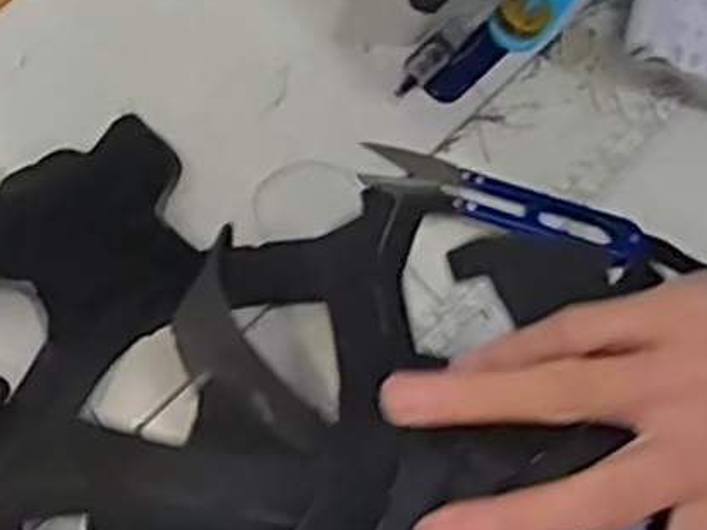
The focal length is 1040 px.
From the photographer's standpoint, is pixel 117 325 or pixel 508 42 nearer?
pixel 117 325

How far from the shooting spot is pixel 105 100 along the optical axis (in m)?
0.442

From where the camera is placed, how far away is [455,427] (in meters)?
0.288

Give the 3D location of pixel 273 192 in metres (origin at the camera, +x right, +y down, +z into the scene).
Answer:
(-0.035, -0.030, 0.446)

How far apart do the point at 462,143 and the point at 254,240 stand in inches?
4.35

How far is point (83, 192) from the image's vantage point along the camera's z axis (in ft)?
1.367

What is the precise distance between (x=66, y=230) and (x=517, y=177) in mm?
198

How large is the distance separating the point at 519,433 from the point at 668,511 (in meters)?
0.041

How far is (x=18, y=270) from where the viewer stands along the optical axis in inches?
15.37

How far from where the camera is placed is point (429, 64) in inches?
18.78

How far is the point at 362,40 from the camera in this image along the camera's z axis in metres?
0.488

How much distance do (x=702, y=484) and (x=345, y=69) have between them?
0.263m

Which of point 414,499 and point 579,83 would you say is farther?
point 579,83

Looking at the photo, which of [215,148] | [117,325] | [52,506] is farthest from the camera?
[215,148]

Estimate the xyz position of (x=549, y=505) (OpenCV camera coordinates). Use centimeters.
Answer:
(4.8, 6.0, 27.0)

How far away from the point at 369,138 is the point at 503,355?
190 millimetres

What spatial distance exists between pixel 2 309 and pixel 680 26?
1.045 ft

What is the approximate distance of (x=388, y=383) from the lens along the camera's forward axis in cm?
29.0

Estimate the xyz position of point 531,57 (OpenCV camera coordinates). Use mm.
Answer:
(78, -94, 505)

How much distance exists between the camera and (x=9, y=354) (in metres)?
0.387

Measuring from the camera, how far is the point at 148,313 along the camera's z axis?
15.81 inches

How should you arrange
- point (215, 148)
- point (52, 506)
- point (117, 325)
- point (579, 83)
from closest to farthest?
point (52, 506) → point (117, 325) → point (215, 148) → point (579, 83)

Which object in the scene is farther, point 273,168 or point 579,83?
point 579,83
